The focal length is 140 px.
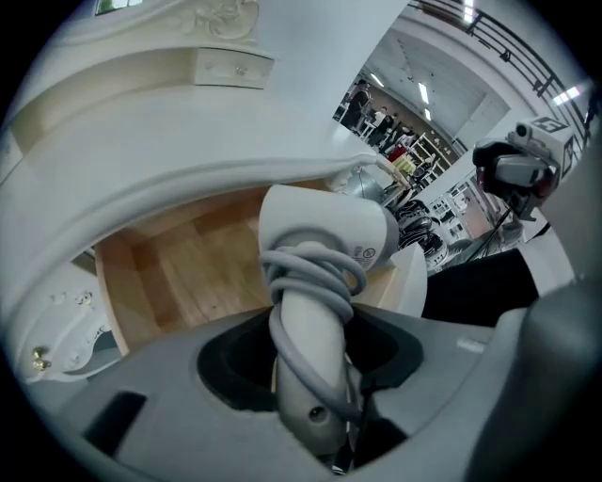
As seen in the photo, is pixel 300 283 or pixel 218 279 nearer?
pixel 300 283

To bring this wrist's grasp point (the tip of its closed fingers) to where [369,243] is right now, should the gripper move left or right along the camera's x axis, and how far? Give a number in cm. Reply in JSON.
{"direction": "right", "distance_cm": 5.1}

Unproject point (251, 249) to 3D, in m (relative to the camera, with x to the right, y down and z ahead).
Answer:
(-0.082, 0.018, 0.216)

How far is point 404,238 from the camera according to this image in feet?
5.021

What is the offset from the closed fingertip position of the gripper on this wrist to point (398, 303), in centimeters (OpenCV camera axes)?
(11.5, 3.1, 4.5)

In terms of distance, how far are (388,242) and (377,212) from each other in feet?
0.100

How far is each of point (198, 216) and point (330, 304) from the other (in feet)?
0.746

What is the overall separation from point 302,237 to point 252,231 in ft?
0.479

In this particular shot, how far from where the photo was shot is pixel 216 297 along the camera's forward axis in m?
0.164

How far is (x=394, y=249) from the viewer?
4.96 inches

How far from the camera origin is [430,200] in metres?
1.489

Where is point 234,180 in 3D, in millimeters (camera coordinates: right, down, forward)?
(-57, -49, 107)

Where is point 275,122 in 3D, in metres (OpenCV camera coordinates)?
(-0.045, -0.184, 0.186)

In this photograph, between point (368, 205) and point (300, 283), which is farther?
point (368, 205)

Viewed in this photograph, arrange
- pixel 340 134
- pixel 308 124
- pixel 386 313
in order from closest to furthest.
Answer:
pixel 386 313, pixel 308 124, pixel 340 134

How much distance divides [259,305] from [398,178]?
2.738ft

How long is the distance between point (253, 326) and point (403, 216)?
7.046ft

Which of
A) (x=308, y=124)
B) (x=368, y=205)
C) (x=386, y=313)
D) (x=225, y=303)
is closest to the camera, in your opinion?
(x=386, y=313)

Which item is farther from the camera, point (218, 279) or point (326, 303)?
point (218, 279)

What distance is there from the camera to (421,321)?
0.201 feet

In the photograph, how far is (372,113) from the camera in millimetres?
2716

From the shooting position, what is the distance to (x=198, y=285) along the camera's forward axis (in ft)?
0.524

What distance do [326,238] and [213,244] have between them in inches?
6.90

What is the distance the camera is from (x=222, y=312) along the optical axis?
158 millimetres

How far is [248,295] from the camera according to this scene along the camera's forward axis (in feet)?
0.600

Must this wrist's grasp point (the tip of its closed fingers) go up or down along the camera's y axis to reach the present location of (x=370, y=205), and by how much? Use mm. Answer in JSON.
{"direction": "up", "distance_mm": 84}

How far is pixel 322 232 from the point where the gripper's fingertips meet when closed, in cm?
6.0
